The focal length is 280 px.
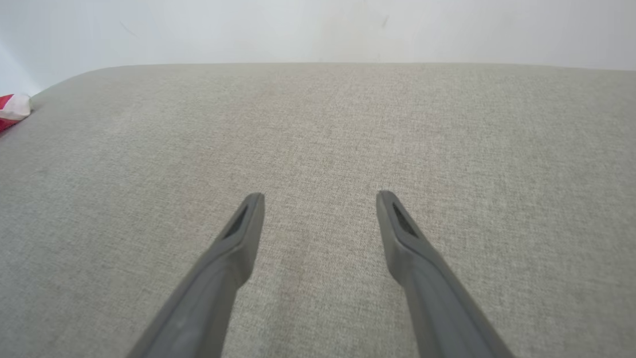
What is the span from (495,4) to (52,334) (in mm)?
560

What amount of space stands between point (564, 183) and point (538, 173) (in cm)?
1.4

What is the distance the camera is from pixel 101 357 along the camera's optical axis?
12.7 cm

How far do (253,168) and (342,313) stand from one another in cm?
11.5

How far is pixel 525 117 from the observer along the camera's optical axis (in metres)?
0.198

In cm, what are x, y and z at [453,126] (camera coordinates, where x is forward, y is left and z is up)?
(20.0, -9.8, 3.8)

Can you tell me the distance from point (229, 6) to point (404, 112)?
45.5 cm

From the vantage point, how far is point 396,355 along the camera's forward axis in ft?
0.350

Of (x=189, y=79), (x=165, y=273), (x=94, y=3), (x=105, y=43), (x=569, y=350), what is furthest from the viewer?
(x=105, y=43)

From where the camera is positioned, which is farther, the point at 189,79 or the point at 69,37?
the point at 69,37

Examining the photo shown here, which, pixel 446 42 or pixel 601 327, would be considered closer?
pixel 601 327

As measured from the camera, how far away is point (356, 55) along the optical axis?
50.2cm

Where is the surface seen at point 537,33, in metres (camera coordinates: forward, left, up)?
(0.387, -0.315, 0.209)

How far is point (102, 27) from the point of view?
65.7cm

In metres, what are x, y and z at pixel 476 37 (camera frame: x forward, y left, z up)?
(0.419, -0.240, 0.214)

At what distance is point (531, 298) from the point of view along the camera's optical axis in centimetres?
11.0

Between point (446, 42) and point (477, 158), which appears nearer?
point (477, 158)

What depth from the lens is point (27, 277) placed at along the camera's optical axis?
0.166 metres

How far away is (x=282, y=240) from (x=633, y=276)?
16.3 cm

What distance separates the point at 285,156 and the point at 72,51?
34.67 inches

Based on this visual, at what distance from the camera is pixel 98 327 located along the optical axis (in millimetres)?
137

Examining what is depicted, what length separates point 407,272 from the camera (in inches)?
3.12

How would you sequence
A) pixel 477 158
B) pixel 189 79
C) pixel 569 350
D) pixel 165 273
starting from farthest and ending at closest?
1. pixel 189 79
2. pixel 477 158
3. pixel 165 273
4. pixel 569 350
